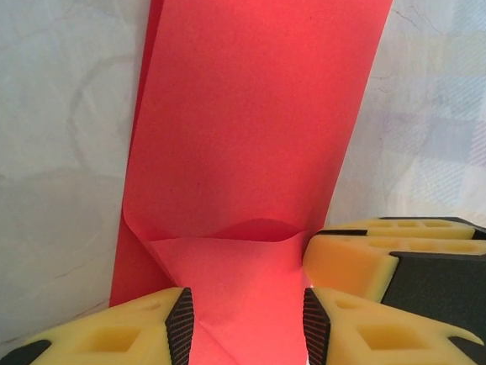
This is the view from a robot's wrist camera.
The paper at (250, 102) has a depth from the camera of 10.0cm.
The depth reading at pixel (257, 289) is 12.3cm.
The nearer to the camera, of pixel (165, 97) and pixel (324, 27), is pixel (165, 97).
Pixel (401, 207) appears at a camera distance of 21.7cm.
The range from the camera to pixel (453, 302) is 9.6cm.
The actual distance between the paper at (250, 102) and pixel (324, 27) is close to 4.3cm.
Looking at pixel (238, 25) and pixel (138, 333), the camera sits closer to pixel (138, 333).
